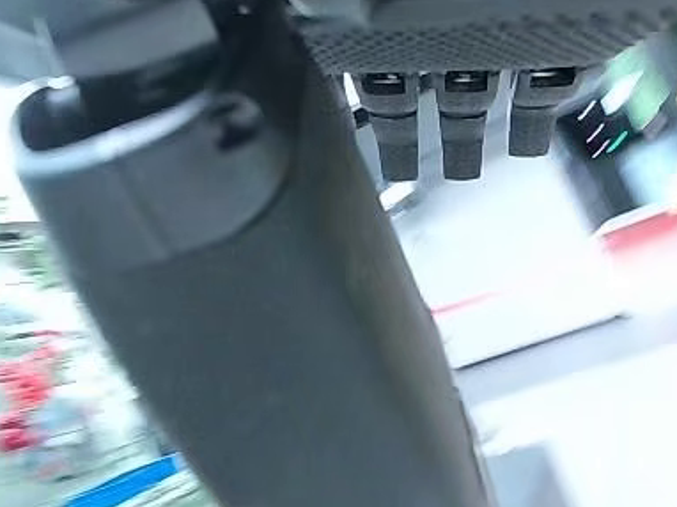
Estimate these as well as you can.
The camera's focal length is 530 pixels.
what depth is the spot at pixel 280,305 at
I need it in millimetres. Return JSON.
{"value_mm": 58}
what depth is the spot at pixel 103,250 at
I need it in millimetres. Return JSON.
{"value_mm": 53}
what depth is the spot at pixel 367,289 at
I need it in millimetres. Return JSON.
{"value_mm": 63}
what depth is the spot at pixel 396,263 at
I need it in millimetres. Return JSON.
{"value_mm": 69}
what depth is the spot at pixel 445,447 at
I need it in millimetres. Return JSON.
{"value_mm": 76}
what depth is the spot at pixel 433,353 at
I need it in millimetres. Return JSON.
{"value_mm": 74}
